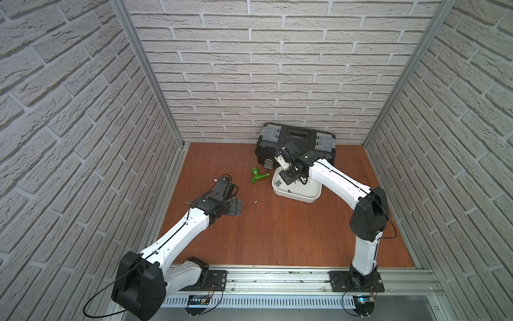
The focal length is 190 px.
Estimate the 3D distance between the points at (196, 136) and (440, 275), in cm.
134.7
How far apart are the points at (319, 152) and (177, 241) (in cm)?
72.9
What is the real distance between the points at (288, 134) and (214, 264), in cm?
69.4
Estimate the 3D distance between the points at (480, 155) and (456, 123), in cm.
13.8
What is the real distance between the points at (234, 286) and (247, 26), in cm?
101.9
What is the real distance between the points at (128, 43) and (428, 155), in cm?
130.1
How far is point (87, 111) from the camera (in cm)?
59.0
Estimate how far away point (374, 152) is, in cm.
118.2
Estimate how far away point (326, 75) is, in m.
0.926
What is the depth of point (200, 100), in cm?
103.0
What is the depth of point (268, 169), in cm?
107.4
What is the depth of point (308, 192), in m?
0.993
